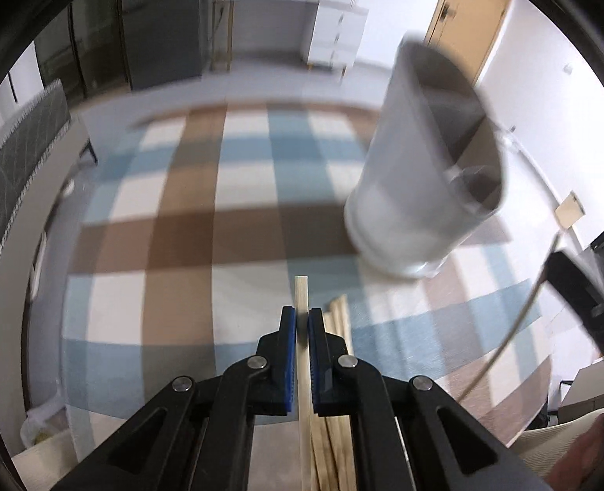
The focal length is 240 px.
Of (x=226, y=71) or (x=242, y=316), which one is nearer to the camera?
(x=242, y=316)

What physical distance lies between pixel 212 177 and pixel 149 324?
0.167 metres

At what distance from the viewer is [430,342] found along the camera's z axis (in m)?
0.185

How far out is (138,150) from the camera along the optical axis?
0.263m

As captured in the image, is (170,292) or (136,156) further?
(136,156)

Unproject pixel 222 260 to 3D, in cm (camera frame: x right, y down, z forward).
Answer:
(-6.8, 1.2, 19.9)

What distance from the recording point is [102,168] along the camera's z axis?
0.785 ft

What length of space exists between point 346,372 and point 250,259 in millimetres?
150

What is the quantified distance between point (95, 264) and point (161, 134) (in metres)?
0.213

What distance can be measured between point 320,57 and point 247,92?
64.6 cm

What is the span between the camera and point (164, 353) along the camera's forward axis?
0.492ft

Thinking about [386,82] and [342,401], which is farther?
[386,82]

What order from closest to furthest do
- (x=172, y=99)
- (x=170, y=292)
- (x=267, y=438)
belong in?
1. (x=267, y=438)
2. (x=170, y=292)
3. (x=172, y=99)

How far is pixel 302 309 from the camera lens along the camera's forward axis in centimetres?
12.3

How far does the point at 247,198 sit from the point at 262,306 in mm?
113

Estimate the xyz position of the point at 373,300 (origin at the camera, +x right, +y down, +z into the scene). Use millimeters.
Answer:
(62, 47, 199)

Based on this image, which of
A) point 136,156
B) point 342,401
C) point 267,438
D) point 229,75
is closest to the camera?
point 342,401

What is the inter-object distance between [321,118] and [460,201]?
0.290m

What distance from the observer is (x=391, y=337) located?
7.23 inches

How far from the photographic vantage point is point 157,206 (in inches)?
8.61

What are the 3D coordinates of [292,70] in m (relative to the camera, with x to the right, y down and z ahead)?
(-0.066, -1.217, 1.347)

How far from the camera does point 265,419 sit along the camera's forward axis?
138 millimetres

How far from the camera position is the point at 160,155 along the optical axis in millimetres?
259
